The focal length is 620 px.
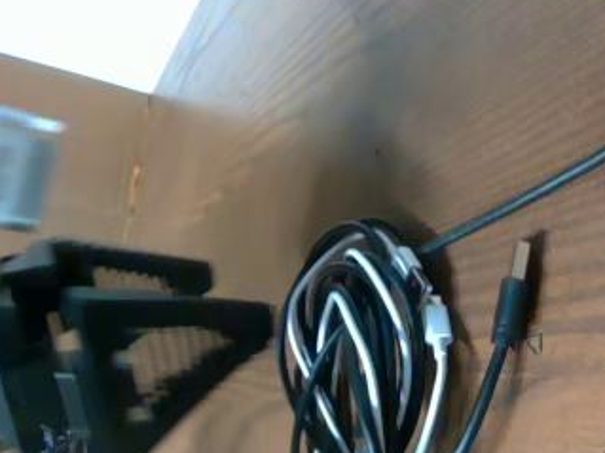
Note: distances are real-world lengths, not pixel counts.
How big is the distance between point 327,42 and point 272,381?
0.705 feet

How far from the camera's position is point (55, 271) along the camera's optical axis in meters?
0.267

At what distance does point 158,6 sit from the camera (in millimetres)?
890

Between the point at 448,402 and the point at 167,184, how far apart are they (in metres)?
0.618

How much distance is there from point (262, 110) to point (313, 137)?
116 mm

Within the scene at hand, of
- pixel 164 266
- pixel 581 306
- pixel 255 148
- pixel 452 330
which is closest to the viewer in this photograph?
pixel 581 306

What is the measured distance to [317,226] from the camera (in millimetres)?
358

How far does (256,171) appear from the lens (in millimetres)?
481

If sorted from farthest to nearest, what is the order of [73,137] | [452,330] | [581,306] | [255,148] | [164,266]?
[73,137] > [255,148] > [164,266] > [452,330] > [581,306]

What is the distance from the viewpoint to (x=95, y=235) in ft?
3.352

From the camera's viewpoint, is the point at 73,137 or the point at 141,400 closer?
the point at 141,400

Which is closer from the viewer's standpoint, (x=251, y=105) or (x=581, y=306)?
(x=581, y=306)

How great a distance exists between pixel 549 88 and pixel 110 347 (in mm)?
168

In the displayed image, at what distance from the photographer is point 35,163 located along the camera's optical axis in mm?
234

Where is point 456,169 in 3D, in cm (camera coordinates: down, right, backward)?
(-2.3, 6.2, -24.3)

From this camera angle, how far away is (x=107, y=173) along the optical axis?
3.459 feet

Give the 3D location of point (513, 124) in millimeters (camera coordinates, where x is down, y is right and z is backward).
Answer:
(-37, 76, -215)

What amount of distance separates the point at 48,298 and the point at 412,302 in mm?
138

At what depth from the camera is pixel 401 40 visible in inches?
11.97

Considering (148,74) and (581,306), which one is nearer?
(581,306)

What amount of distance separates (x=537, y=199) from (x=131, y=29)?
860 mm

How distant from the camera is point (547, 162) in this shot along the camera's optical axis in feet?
0.645

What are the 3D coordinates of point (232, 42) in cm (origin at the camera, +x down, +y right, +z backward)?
(-17.8, -6.5, -61.9)
